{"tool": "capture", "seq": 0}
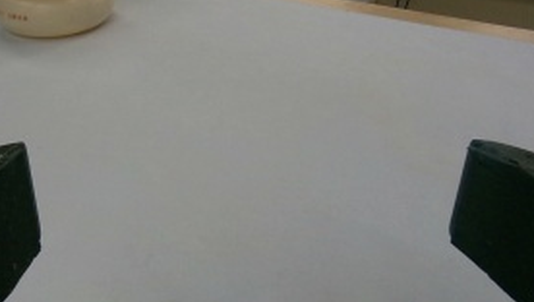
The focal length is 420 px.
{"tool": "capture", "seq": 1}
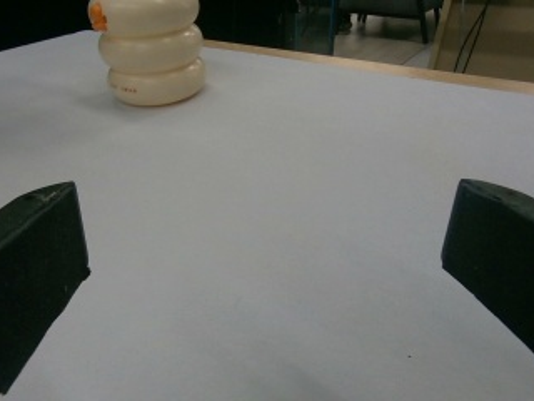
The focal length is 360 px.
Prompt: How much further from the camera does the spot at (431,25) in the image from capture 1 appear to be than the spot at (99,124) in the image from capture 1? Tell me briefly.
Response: 2.974 m behind.

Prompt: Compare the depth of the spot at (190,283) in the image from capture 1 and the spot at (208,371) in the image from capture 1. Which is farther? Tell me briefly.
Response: It's the spot at (190,283) in the image from capture 1.

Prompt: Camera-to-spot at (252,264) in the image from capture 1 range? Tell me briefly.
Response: It's roughly 0.186 m from the lens.

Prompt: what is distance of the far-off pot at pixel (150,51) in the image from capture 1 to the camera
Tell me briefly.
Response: Depth: 0.320 m.

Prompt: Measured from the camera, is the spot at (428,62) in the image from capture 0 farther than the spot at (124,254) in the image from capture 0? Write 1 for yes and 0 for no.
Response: 1

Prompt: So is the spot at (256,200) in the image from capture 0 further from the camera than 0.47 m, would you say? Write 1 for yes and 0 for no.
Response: 0

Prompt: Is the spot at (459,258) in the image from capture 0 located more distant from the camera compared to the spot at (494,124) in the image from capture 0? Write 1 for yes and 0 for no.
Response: 0

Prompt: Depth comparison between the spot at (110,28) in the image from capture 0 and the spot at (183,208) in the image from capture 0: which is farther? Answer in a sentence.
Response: I'd go with the spot at (110,28) in the image from capture 0.

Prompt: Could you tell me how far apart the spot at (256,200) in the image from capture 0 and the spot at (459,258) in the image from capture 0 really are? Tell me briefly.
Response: Around 0.086 m.

